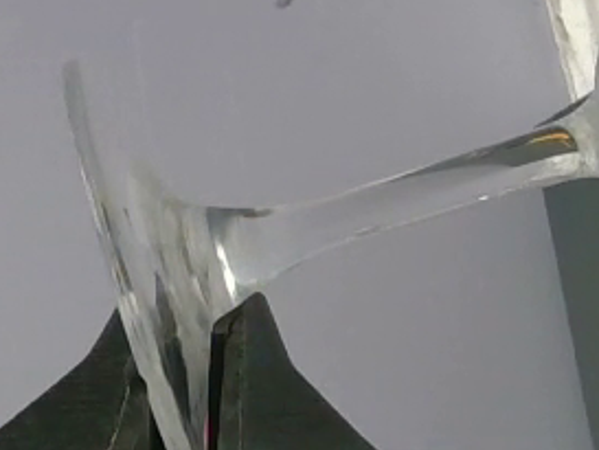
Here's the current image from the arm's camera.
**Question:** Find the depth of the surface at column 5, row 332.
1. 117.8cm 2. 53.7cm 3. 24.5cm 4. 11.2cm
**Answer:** 2

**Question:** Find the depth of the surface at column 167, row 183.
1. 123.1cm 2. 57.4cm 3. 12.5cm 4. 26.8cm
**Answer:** 2

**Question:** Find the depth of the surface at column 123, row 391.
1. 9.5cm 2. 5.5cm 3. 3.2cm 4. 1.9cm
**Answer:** 1

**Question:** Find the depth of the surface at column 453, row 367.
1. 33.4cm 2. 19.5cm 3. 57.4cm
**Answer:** 3

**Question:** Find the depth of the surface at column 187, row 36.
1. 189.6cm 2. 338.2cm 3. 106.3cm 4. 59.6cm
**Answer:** 4

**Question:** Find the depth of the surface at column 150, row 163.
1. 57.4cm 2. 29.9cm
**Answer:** 1

